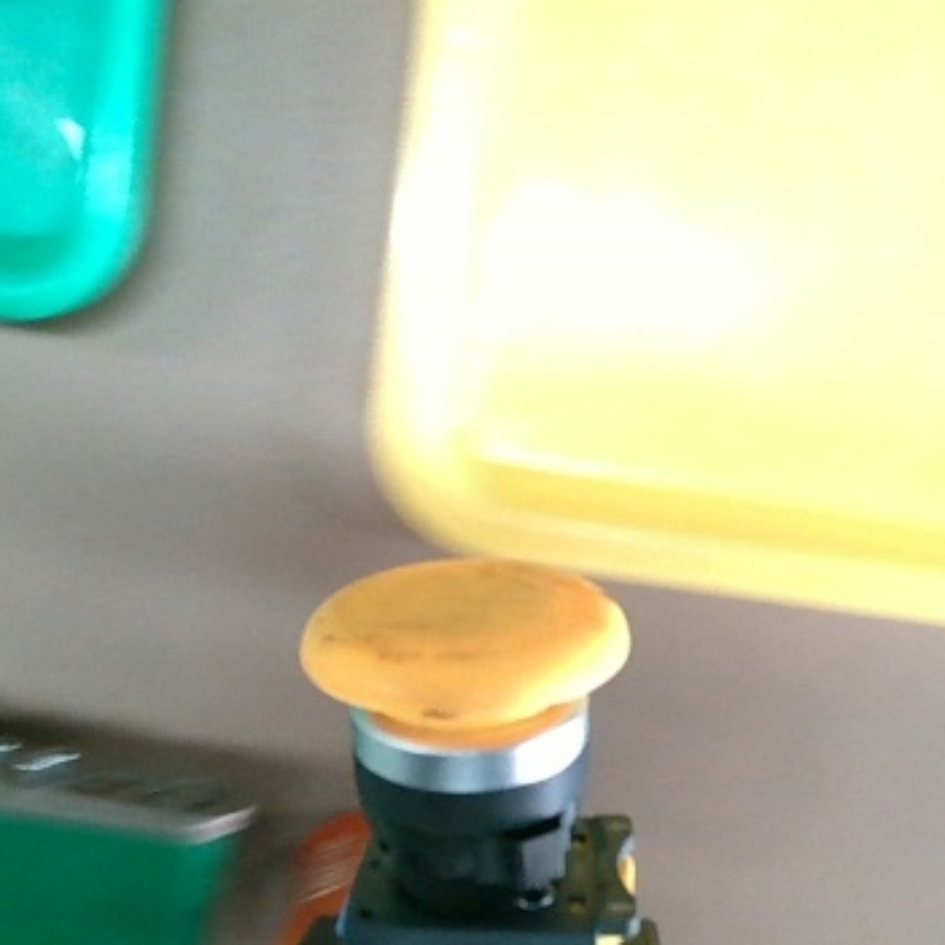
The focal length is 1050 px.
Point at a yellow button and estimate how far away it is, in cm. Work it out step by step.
Position in the image: (469, 650)
Edges: (302, 652), (625, 652)
Size in pixels = 625 - 302 = 323 px
Actual size ~ 4.0 cm
Depth = focal length * actual size / size in pixels = 1050 * 4.0 / 323 = 13.0 cm
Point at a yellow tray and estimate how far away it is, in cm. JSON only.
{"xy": [911, 286], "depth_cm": 30.6}
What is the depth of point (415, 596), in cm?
14.1
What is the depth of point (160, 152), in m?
0.276
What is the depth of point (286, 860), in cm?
32.5
